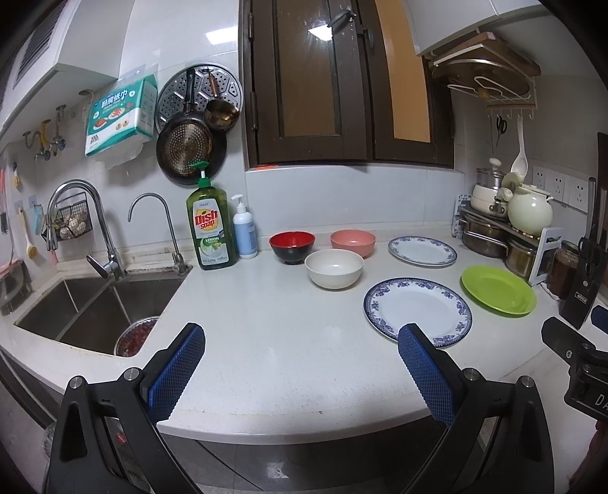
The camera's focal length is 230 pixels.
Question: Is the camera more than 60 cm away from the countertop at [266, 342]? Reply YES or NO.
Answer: NO

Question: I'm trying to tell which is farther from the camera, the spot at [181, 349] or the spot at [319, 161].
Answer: The spot at [319, 161]

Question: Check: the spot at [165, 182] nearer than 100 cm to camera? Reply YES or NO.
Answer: YES

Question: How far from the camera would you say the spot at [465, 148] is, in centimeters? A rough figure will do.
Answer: 60 cm

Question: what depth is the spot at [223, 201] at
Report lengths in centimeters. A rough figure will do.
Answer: 54 cm

